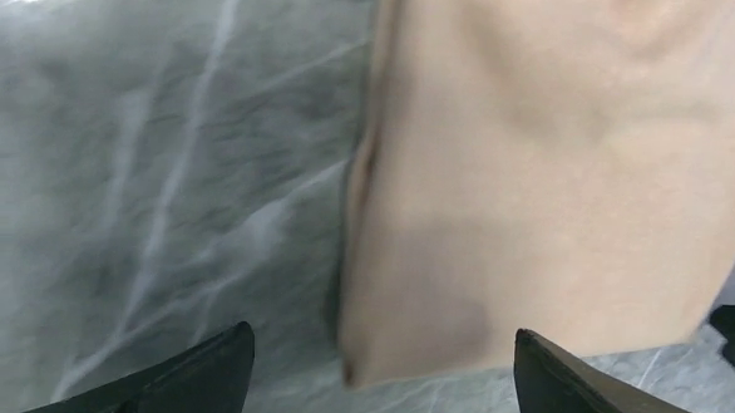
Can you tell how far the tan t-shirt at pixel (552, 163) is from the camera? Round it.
17 cm
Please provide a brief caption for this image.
Tan cloth on a marbled surface
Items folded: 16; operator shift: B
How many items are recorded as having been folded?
16 items
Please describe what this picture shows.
A piece of tan fabric lies on a dark grey-green surface with pale marble-like veins, with dark gripper parts visible along the lower edge.
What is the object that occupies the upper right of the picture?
A piece of tan fabric
